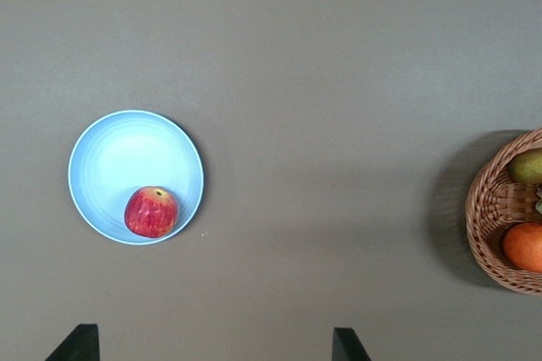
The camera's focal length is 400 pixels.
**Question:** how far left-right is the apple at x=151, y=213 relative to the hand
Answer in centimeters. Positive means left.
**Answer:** 11.4

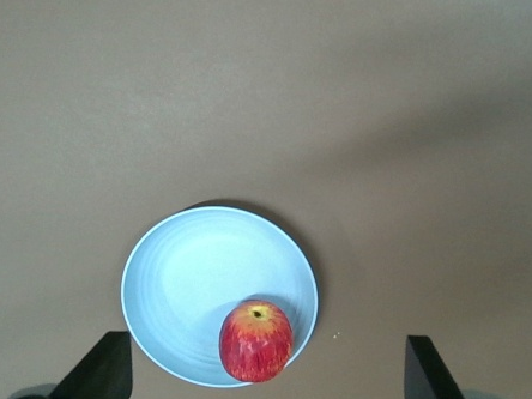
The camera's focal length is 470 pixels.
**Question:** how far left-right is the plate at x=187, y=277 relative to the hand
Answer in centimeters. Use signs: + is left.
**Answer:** 10.6

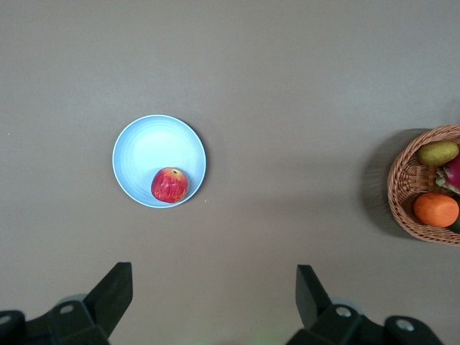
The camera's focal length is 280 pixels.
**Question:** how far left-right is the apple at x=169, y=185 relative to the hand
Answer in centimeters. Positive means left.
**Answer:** 11.4

